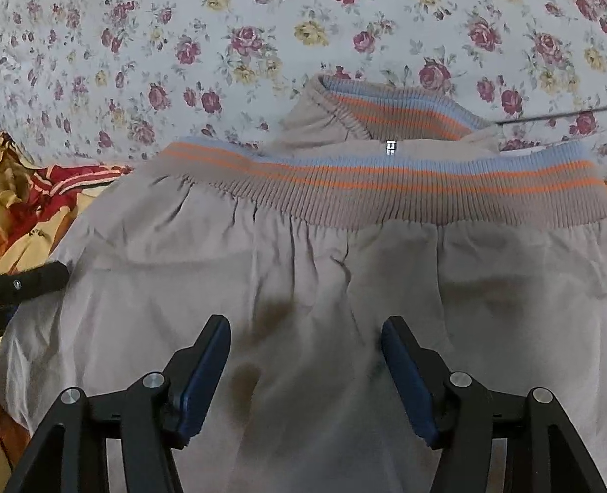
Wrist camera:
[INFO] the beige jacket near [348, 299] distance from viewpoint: 13.9 cm
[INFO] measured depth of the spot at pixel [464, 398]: 6.6 cm
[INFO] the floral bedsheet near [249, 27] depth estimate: 21.1 cm
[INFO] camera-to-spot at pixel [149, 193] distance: 19.1 cm
